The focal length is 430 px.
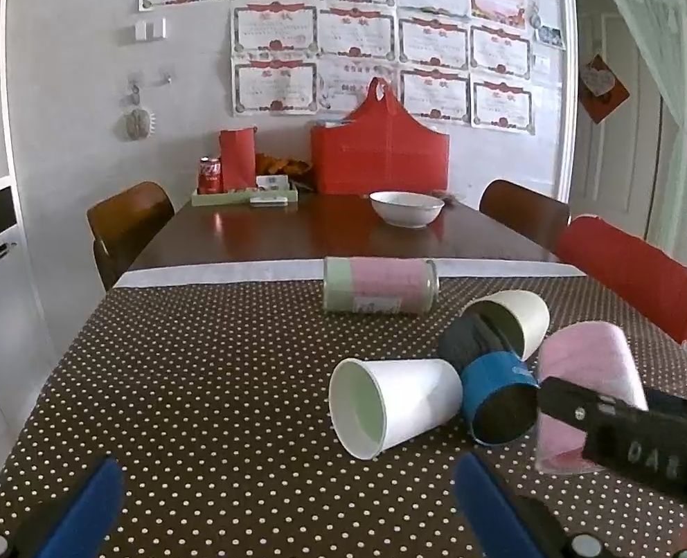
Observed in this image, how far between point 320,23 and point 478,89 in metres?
0.604

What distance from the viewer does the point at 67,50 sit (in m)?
1.091

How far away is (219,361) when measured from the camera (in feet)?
1.340

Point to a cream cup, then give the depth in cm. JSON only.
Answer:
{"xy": [509, 320], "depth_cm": 38.2}

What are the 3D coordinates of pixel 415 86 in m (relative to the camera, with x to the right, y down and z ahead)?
(0.269, -0.683, 1.386)

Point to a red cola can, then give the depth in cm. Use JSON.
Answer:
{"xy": [209, 174], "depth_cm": 118.5}

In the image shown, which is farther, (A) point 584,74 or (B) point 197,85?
(A) point 584,74

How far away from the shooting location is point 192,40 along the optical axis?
119.1 cm

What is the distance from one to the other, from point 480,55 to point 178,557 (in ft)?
5.459

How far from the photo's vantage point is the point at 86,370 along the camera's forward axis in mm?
371

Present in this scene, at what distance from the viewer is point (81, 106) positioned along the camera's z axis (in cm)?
118.1

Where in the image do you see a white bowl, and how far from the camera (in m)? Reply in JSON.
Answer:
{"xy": [406, 208], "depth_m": 0.906}

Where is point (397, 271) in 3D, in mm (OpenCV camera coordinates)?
(63, -10, 500)

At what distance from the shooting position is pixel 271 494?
0.262 m

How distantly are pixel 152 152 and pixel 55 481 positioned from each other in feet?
4.222

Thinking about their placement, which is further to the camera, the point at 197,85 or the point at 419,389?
the point at 197,85

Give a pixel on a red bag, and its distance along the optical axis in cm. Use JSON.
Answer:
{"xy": [381, 147], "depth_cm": 123.6}

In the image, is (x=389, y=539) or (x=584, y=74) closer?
(x=389, y=539)

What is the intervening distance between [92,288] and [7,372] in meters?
0.463

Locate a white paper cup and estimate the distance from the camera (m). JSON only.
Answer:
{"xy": [391, 405], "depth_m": 0.273}

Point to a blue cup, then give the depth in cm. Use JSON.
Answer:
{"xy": [498, 398], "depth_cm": 31.8}

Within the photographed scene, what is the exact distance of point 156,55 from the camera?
1.183m

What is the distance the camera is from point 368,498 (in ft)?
0.866
